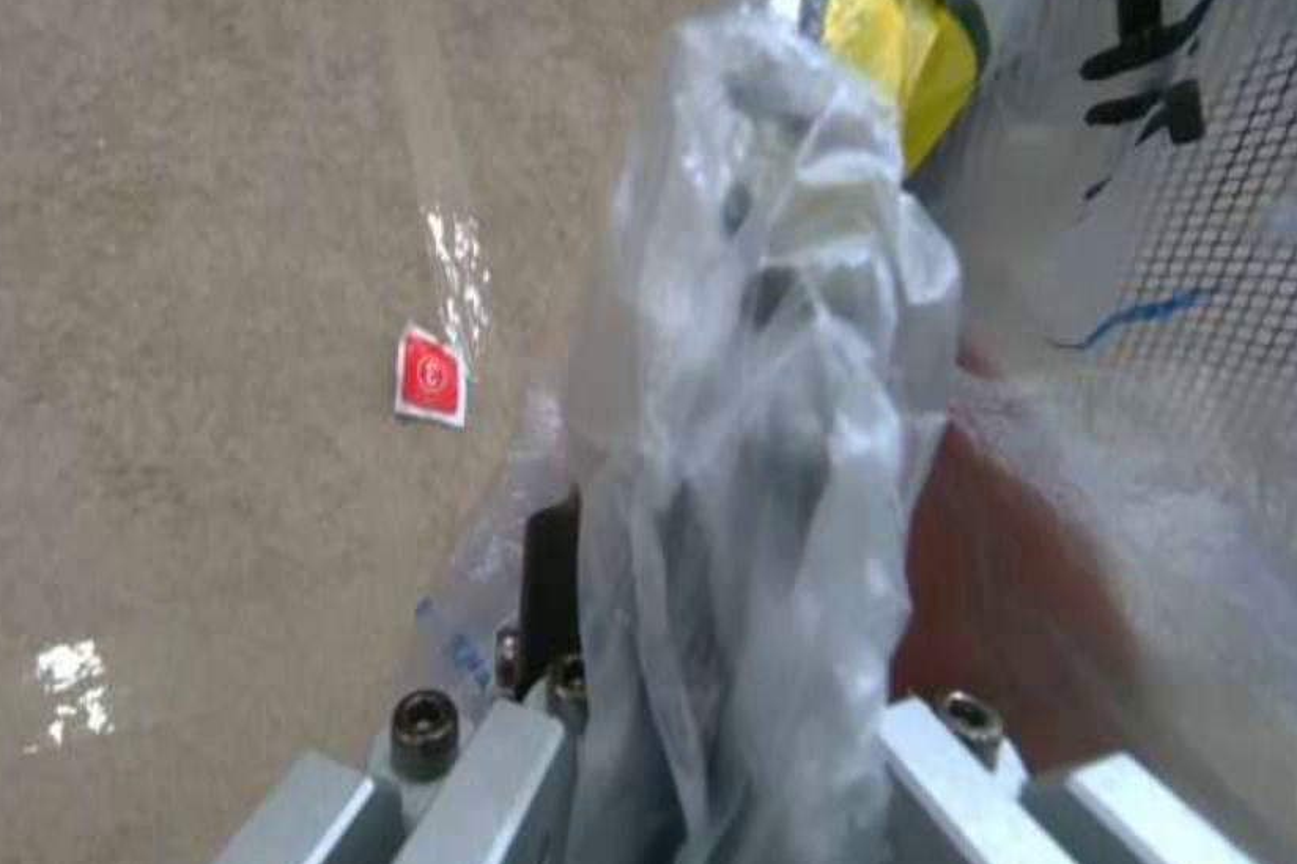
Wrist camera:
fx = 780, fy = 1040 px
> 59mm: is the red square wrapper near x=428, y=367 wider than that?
no
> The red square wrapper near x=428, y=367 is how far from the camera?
The range from the camera to the red square wrapper near x=428, y=367 is 518mm.
